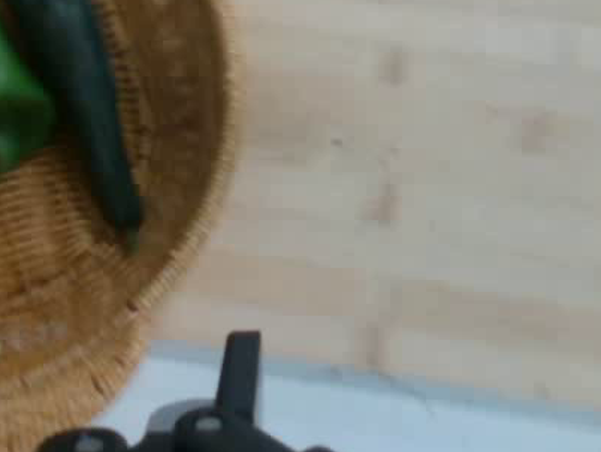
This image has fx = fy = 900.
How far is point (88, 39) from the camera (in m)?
0.390
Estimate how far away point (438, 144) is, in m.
0.448
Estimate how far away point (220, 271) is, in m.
0.431
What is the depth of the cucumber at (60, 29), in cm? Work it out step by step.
Physical size ~ 3.3 cm
Edges: (25, 44), (96, 16)
Size in pixels = sqrt((96 - 25)**2 + (44 - 16)**2) = 76 px
Depth = focal length * physical size / size in pixels = 900 * 3.3 / 76 = 39.1 cm
